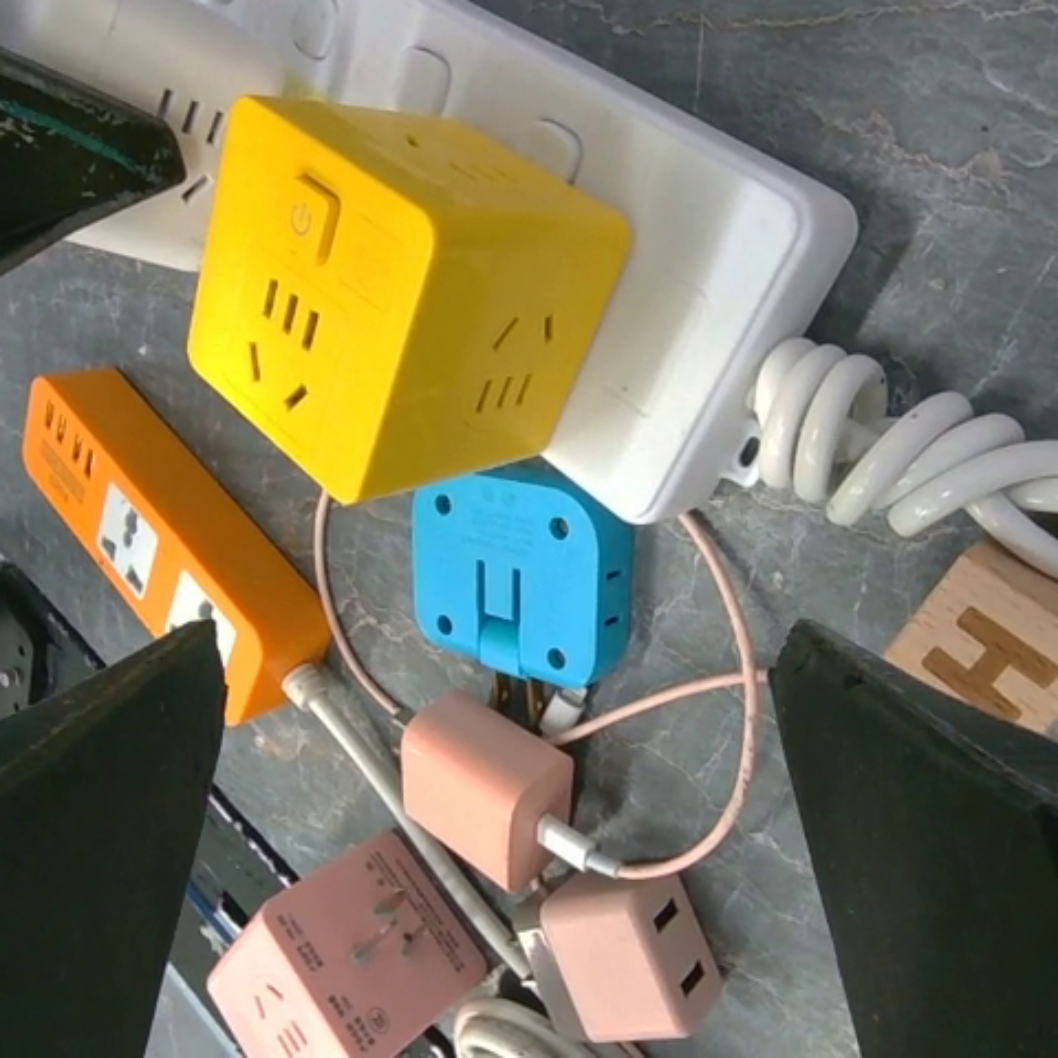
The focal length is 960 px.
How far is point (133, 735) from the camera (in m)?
0.111
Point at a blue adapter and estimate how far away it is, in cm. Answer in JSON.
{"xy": [516, 541], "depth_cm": 25.3}
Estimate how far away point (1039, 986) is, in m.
0.076
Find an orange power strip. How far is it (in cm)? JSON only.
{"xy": [192, 563], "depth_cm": 32.6}
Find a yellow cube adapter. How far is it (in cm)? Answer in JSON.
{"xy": [413, 263], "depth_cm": 15.7}
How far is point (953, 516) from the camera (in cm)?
19.9
